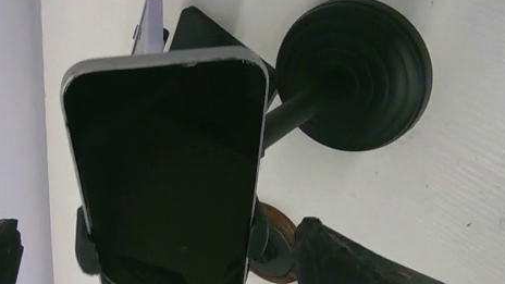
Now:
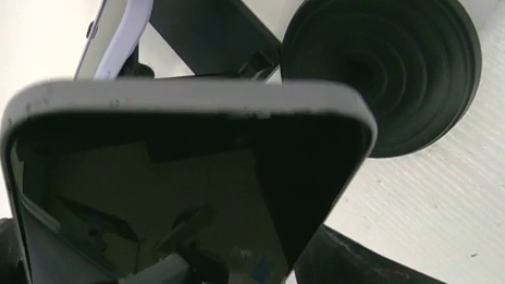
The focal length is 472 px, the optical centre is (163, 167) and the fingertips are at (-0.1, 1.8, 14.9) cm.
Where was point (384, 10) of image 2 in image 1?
[347, 29]
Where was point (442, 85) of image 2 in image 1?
[401, 81]
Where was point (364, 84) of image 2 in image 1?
[341, 89]
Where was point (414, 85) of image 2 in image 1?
[379, 84]
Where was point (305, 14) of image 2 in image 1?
[288, 41]
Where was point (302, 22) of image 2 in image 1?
[286, 48]
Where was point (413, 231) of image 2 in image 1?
[413, 212]
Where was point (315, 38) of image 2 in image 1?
[299, 59]
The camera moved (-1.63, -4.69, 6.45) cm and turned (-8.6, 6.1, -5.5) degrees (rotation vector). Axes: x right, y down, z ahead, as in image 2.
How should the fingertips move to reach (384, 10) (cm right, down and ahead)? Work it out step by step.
Match in image 1: (347, 29)
Lens distortion: small
With the camera's turn undone = (347, 29) rotated by (8.6, -6.1, 5.5) degrees = (315, -28)
Shift in x = 315 - 384 = -69 px
Pixels from centre = 315 - 163 = 152 px
Depth = (focal length * move right - pixels from centre * move ahead) / shift = (472 * (-1.63) - 152 * 6.45) / (-69) = (-769.36 - 980.4) / (-69) = -1749.76 / (-69) = 25.4 cm
Right of the camera = (x - centre x) * depth / focal length = (384 - 163) * 25.4 / 472 = 11.9 cm
Down from the camera = (y - centre y) * depth / focal length = (10 - 167) * 25.4 / 472 = -8.4 cm
Offset = (right, down, depth) - fingertips = (11.9, -8.4, 25.4) - (-0.1, 1.8, 14.9) = (12.0, -10.2, 10.5) cm
Would closing now pinch that exact spot? no
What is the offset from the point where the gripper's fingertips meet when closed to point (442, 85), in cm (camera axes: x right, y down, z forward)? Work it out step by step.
Match in image 1: (401, 81)
Lens distortion: small
With the camera's turn undone = (401, 81) rotated by (8.6, -6.1, 5.5) degrees = (358, 32)
Shift in x = 358 - 442 = -84 px
Pixels from centre = 358 - 163 = 195 px
Depth = (focal length * move right - pixels from centre * move ahead) / shift = (472 * (-1.63) - 195 * 6.45) / (-84) = (-769.36 - 1257.75) / (-84) = -2027.11 / (-84) = 24.1 cm
Right of the camera = (x - centre x) * depth / focal length = (442 - 163) * 24.1 / 472 = 14.2 cm
Down from the camera = (y - centre y) * depth / focal length = (85 - 167) * 24.1 / 472 = -4.2 cm
Offset = (right, down, depth) - fingertips = (14.2, -4.2, 24.1) - (-0.1, 1.8, 14.9) = (14.3, -6.0, 9.2) cm
Would closing now pinch that exact spot? no
